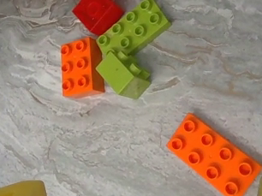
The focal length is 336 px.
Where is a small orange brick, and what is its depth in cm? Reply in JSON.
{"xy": [81, 65], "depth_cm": 28.8}
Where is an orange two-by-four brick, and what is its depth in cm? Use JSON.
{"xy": [214, 157], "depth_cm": 23.3}
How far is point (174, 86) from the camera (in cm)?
26.9
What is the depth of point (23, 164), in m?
0.319
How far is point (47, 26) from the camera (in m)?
0.342
